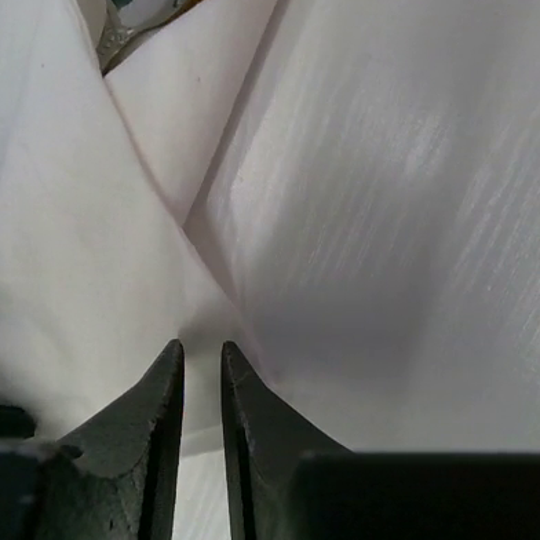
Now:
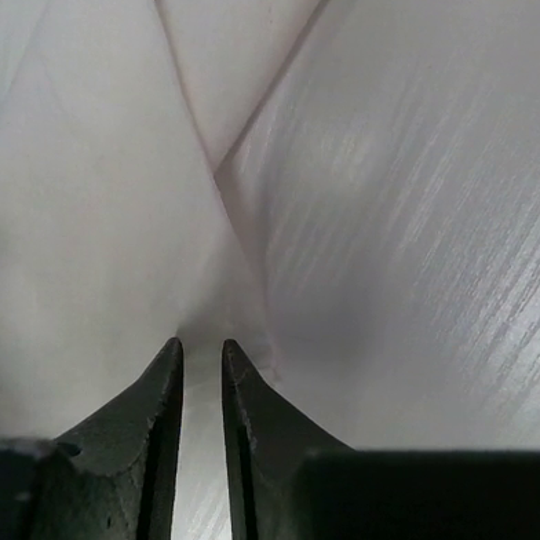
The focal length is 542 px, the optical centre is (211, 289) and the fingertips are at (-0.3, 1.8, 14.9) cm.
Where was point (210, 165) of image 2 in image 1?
[177, 220]
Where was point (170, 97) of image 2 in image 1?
[132, 171]
